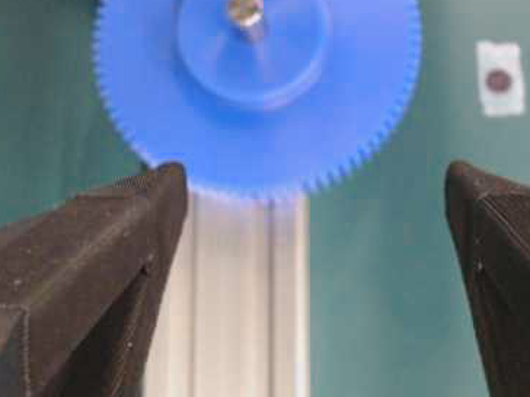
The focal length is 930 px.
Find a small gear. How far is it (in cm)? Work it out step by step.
Position in the image: (258, 29)
Opposite edges: (97, 18), (418, 67)
Apparent size = sqrt((418 - 97)**2 + (67 - 18)**2) = 325 px
Real size ~ 12.0 cm
Distance from the camera = focal length * real size / apparent size = 930 * 12.0 / 325 = 34.3 cm
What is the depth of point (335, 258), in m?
0.367
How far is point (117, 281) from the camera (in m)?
0.129
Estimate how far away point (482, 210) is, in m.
0.134
